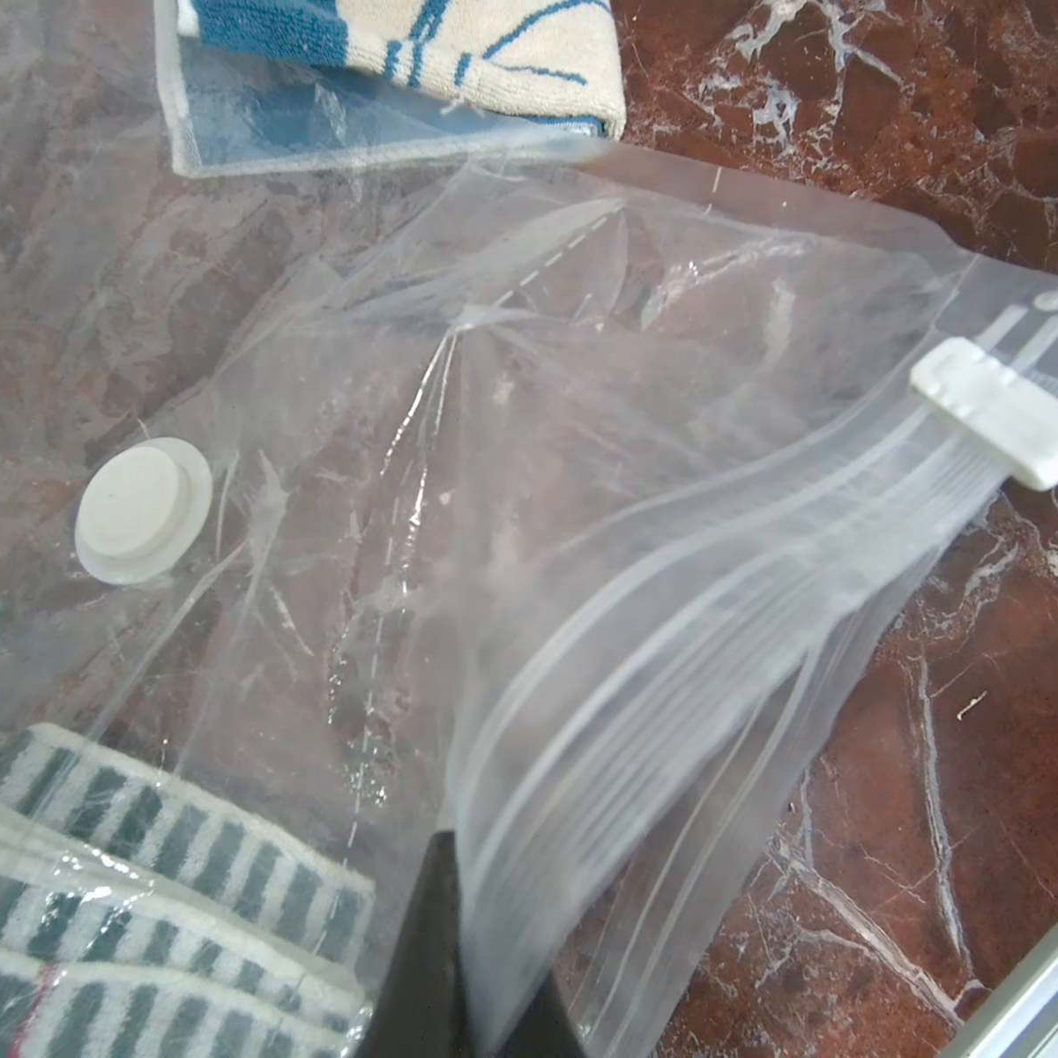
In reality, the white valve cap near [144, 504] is 44 millimetres wide.
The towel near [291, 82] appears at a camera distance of 255 millimetres.
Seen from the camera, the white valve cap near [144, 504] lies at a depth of 230 millimetres.
